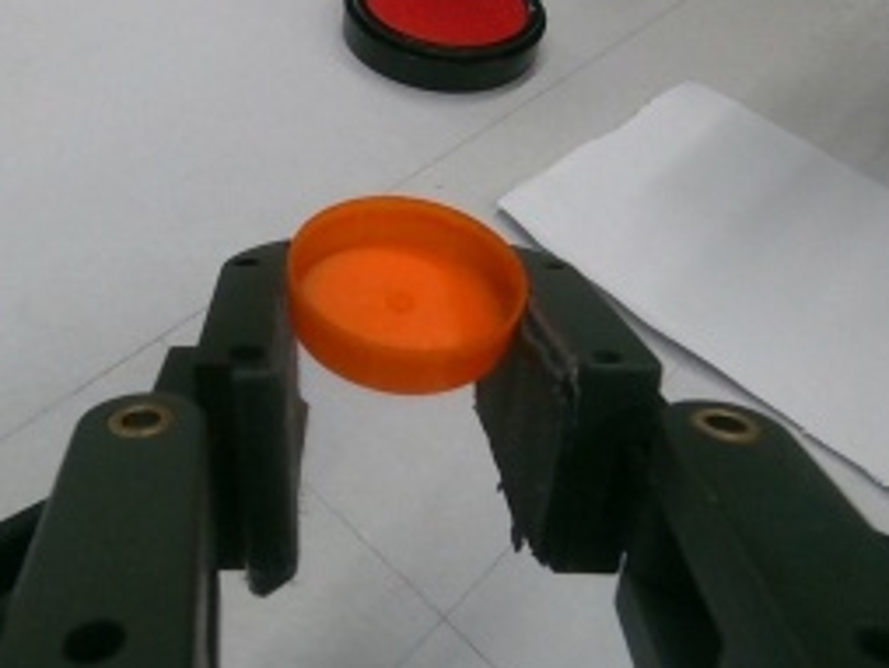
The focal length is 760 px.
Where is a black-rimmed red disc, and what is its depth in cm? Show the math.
Location: (446, 19)
Opposite edges: (348, 26), (544, 26)
Span in the image = 544 - 348 = 196 px
True span ≈ 6.6 cm
Distance from the camera = focal length · true span / span in the image = 760 · 6.6 / 196 = 25.6 cm
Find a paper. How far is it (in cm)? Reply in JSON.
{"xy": [866, 316], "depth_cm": 20.5}
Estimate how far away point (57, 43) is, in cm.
24.9
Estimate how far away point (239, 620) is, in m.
0.148
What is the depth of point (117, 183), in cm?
21.4
